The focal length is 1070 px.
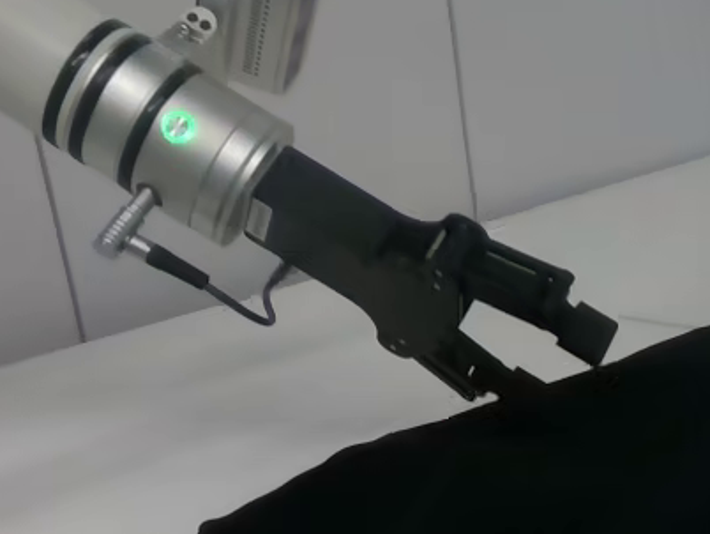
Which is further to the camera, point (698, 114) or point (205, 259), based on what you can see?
point (698, 114)

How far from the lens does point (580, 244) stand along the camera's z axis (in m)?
0.88

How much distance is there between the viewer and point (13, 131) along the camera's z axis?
0.82 meters

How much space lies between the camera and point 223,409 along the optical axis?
60.5 centimetres

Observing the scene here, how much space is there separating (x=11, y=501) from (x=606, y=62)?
0.80 meters

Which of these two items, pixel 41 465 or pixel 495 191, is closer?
pixel 41 465

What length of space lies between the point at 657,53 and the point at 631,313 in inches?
22.86

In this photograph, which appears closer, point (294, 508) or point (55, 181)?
point (294, 508)

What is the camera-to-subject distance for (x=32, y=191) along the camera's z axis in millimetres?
832

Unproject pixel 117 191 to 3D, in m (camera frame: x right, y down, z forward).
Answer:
(-0.189, -0.060, 0.865)

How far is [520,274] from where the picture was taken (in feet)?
1.40

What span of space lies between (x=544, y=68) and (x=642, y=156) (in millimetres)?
171

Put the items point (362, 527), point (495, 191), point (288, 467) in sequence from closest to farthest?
point (362, 527), point (288, 467), point (495, 191)

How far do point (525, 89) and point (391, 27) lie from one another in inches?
6.65

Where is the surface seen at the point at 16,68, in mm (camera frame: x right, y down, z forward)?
(-130, -77, 423)

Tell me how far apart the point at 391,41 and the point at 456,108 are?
97mm

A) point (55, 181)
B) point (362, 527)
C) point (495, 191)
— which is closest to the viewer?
point (362, 527)

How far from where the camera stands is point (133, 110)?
42.3 cm

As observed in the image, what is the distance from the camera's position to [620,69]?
1.13 m

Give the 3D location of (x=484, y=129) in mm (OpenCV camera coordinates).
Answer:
(128, -135, 1047)

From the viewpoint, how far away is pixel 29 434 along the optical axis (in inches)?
24.44

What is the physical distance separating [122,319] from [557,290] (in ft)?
1.73

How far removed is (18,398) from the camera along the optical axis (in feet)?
2.27
